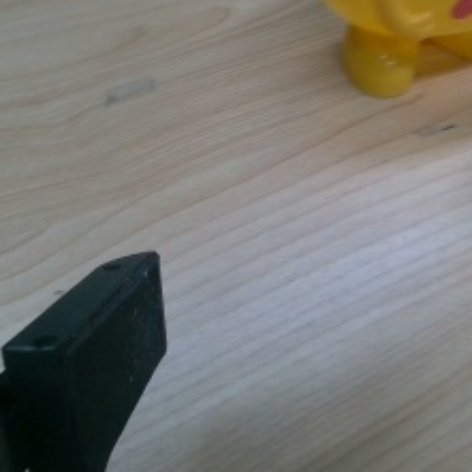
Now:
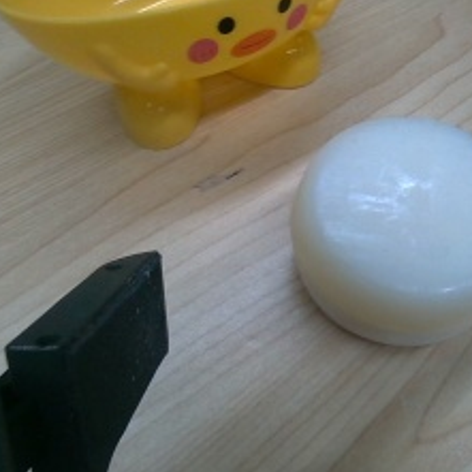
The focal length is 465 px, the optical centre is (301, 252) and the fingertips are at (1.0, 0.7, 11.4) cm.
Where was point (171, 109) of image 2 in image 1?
[400, 64]
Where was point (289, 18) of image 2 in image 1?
out of view
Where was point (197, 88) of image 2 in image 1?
[417, 52]
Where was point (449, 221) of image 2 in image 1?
out of view
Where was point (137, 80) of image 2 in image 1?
[403, 25]
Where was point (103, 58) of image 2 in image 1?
out of view
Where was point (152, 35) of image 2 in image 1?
out of view
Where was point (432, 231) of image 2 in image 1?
out of view
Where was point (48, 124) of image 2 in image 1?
[281, 65]
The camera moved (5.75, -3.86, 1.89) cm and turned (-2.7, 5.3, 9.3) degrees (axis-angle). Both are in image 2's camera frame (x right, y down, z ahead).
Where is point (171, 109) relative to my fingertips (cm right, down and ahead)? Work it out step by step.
In image 1: (400, 64)
Lens distortion: small
Corrected for the turn = (400, 64) rotated by (2.7, -5.3, -9.3) degrees = (324, 30)
Disparity in x = 324 - 171 = 153 px
Pixels from centre = 324 - 301 = 23 px
Depth = (focal length * move right - pixels from centre * move ahead) / disparity = (465 * 5.75 - 23 * 1.89) / 153 = (2673.75 - 43.47) / 153 = 2630.28 / 153 = 17.2 cm
Right of the camera = (x - centre x) * depth / focal length = (171 - 301) * 17.2 / 465 = -4.8 cm
Down from the camera = (y - centre y) * depth / focal length = (109 - 252) * 17.2 / 465 = -5.3 cm
From the fingertips = (right, down, depth) - fingertips = (-4.8, -5.3, 17.2) - (1.0, 0.7, 11.4) = (-5.8, -6.0, 5.8) cm
Between the fingers? no
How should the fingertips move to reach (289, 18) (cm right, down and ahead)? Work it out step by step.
In image 1: out of view, so can't triangulate
Estimated depth: about 14.9 cm
Right of the camera = (x - centre x) * depth / focal length = (289 - 301) * 14.9 / 465 = -0.4 cm
Down from the camera = (y - centre y) * depth / focal length = (18 - 252) * 14.9 / 465 = -7.5 cm
From the fingertips = (right, down, depth) - fingertips = (-0.4, -7.5, 14.9) - (1.0, 0.7, 11.4) = (-1.4, -8.2, 3.5) cm
Between the fingers? no
